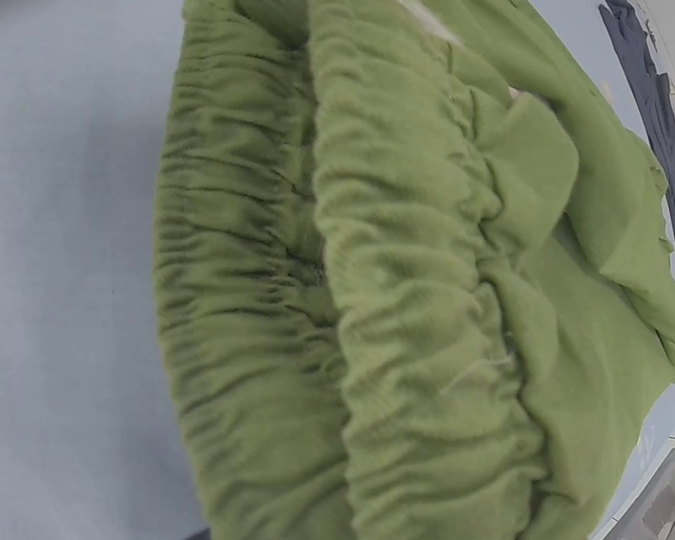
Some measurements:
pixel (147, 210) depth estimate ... 9.1 cm
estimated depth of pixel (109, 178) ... 8.8 cm
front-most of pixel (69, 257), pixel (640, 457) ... pixel (69, 257)
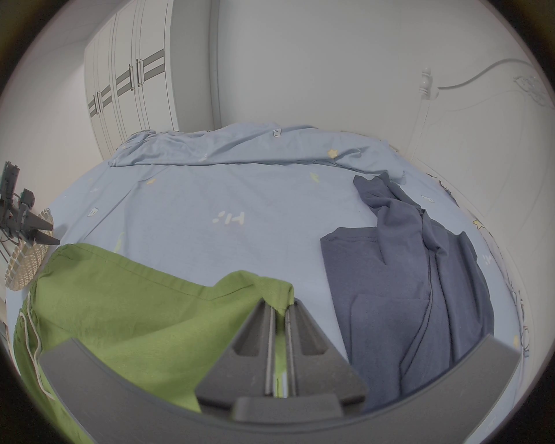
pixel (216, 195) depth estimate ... 27.9 cm
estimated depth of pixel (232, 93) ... 104.2 cm
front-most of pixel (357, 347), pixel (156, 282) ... pixel (357, 347)
